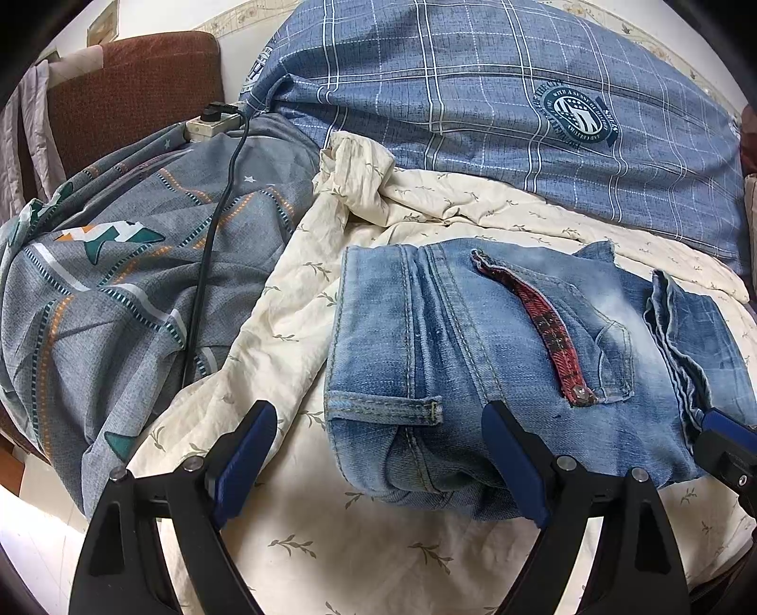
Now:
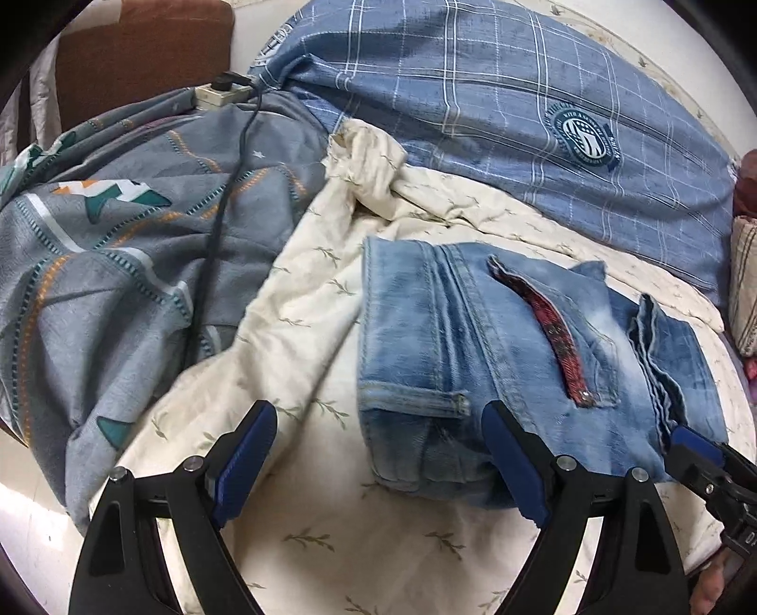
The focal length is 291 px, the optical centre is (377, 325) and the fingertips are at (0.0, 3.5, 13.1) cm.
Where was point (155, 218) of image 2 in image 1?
[148, 254]
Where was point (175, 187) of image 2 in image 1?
[167, 222]
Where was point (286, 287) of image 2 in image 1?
[278, 304]
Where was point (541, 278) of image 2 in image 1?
[536, 267]
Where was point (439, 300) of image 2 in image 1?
[415, 302]
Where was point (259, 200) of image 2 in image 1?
[247, 225]
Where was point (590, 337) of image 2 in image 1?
[596, 325]
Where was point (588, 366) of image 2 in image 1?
[589, 359]
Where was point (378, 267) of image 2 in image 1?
[353, 277]
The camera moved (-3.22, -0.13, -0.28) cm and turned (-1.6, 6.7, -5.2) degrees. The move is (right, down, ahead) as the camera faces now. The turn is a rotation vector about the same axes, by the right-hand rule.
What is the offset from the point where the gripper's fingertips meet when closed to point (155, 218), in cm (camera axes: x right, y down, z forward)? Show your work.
Match in image 1: (148, 254)
Lens distortion: too large to triangulate
Estimated depth ≈ 13.7 cm
Right of the camera ≈ -14.3 cm
Down from the camera ≈ -6.9 cm
Offset = (right, down, depth) - fingertips = (-14.3, -6.9, 13.7) - (0.0, 3.5, 13.1) = (-14.3, -10.4, 0.6) cm
Between the fingers? no
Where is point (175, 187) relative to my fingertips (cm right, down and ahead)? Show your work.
Match in image 1: (167, 222)
Lens distortion: too large to triangulate
Estimated depth ≈ 16.4 cm
Right of the camera ≈ -15.5 cm
Down from the camera ≈ -10.6 cm
Offset = (right, down, depth) - fingertips = (-15.5, -10.6, 16.4) - (0.0, 3.5, 13.1) = (-15.5, -14.1, 3.3) cm
Between the fingers? no
